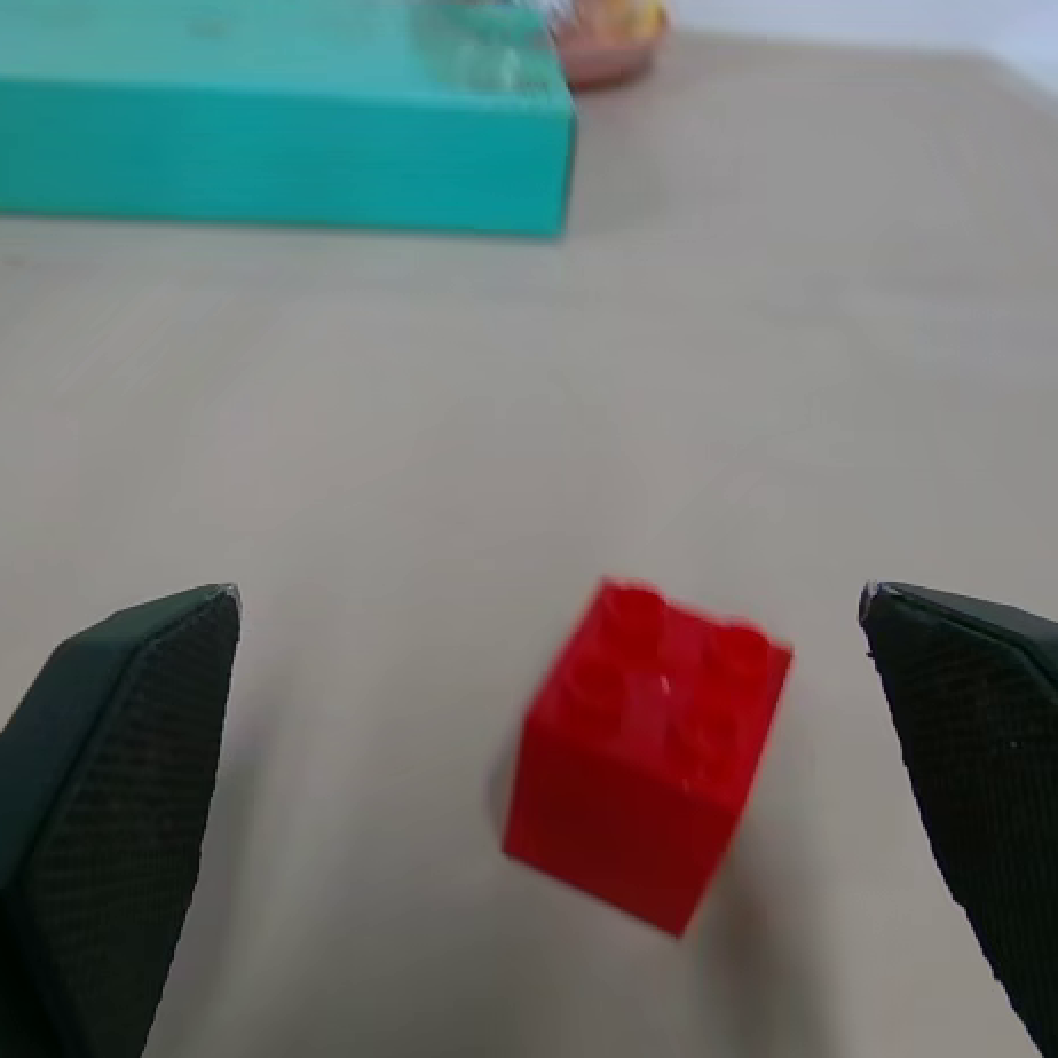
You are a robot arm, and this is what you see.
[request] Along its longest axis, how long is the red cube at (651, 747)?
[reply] 4.5 centimeters
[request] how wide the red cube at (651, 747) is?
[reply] 3.0 centimeters
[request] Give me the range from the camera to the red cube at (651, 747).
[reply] 11.9 centimeters
